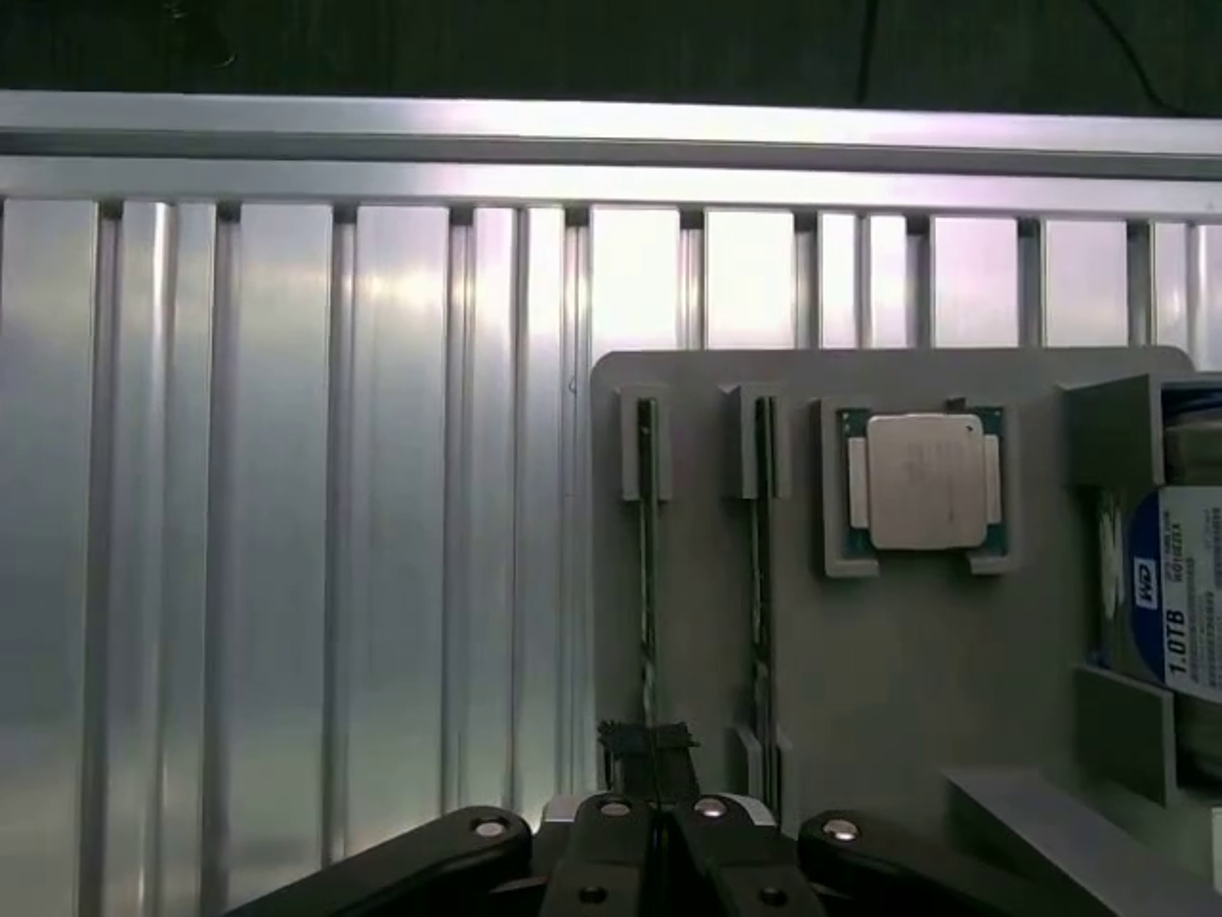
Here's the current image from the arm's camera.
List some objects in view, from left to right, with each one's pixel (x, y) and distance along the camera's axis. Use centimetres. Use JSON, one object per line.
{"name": "silver CPU processor", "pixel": [917, 480], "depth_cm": 23.7}
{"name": "gray plastic tray", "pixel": [927, 665], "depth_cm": 24.9}

